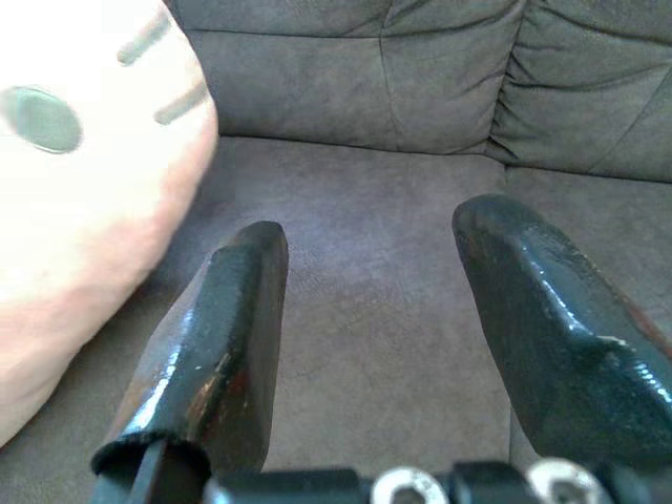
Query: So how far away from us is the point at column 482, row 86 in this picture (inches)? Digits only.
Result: 18.0
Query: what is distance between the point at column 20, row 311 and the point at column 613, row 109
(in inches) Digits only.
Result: 21.3
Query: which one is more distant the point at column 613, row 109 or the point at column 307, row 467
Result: point at column 613, row 109
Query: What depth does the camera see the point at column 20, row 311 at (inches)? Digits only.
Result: 10.2
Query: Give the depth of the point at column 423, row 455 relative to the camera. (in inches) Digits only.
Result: 11.7
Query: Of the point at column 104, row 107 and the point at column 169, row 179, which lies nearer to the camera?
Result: point at column 104, row 107
